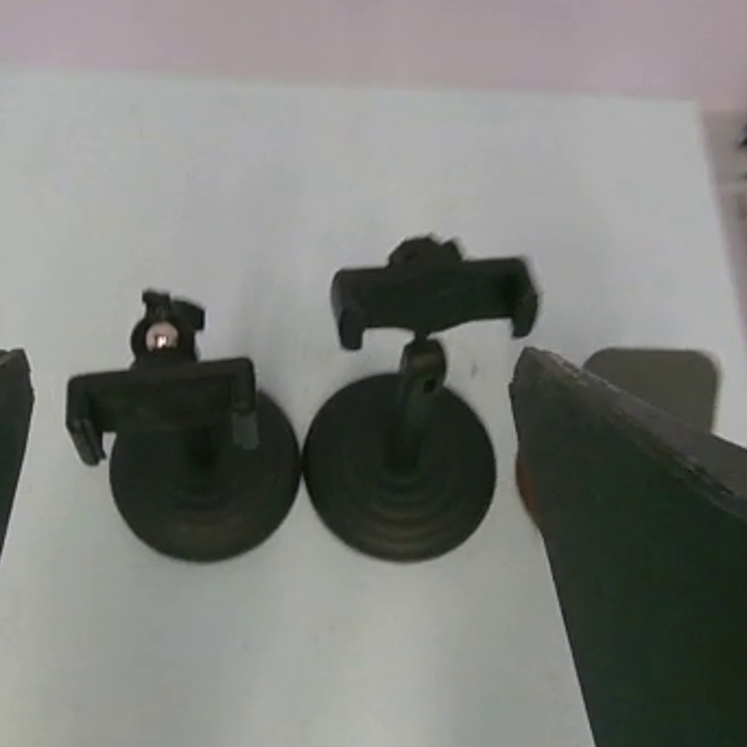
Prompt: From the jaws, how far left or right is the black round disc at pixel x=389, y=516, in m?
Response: 0.063 meters right

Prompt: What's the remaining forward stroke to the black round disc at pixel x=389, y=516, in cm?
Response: 11.0 centimeters

